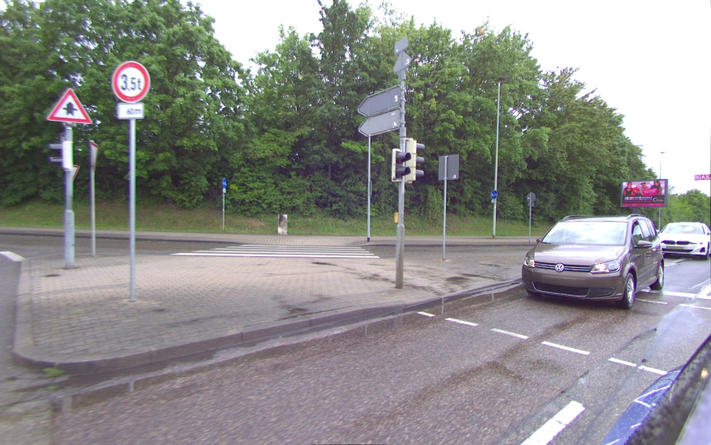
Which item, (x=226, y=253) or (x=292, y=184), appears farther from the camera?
(x=292, y=184)

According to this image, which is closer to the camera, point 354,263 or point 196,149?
point 354,263

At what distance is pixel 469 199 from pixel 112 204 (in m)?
26.1

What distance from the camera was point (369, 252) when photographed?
13.9 m

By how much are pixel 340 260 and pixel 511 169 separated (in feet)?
77.5

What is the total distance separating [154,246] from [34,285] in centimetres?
728

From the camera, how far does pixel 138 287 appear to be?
6597 millimetres

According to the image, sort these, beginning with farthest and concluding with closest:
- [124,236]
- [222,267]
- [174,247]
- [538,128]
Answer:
[538,128], [124,236], [174,247], [222,267]

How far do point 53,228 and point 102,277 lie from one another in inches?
623

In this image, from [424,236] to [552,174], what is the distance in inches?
647

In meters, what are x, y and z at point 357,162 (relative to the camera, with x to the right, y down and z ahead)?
(0.48, -3.63, 24.93)

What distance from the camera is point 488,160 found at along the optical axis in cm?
3239

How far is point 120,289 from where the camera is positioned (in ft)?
21.0

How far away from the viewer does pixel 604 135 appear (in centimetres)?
3279

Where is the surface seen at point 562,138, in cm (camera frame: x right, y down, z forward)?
(1688, -611, 2931)

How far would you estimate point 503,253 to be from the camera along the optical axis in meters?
15.1

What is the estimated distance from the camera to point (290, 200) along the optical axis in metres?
25.0

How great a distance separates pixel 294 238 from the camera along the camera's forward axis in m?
19.2

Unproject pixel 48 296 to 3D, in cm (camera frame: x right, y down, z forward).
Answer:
(-474, 118, 576)

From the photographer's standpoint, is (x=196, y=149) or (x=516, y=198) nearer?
(x=196, y=149)

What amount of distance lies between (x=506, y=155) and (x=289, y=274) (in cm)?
2717

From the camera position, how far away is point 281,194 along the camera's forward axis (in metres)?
25.2

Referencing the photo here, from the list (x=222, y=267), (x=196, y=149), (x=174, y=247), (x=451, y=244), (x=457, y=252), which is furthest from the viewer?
(x=196, y=149)
